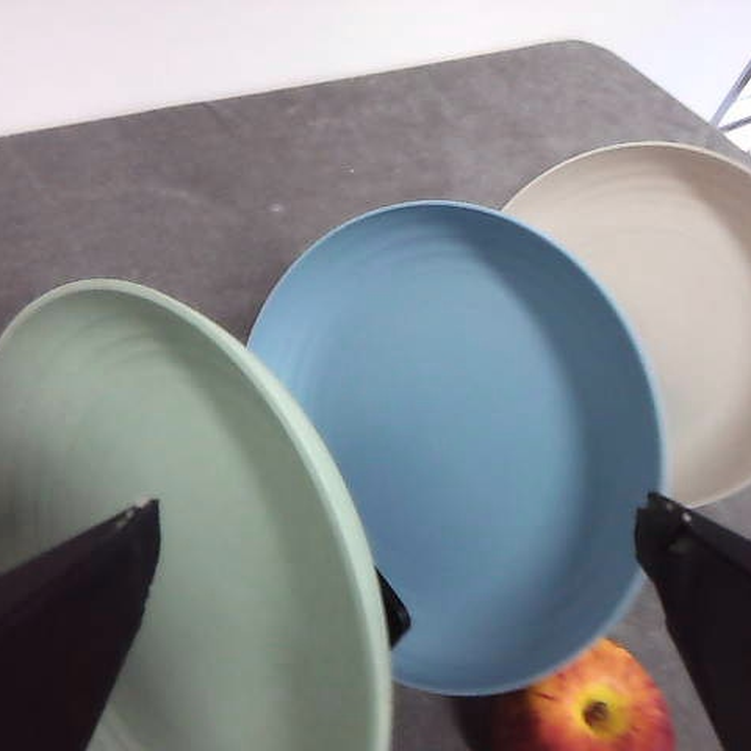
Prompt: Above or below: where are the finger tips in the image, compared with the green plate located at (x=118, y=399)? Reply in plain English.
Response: The finger tips appear below the green plate located at (x=118, y=399) in the image.

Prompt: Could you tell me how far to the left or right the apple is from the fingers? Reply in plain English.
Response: Lining my fingers up with the apple takes a sideways move of 80 mm right.

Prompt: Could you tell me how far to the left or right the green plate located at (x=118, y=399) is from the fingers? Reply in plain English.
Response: Lining my fingers up with the green plate takes a sideways move of 99 mm left.

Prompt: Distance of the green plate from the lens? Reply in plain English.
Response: Seen from the camera, the green plate lies at a depth of 249 mm.

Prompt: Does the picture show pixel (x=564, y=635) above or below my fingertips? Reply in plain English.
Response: In the picture, pixel (x=564, y=635) is below the fingertips.

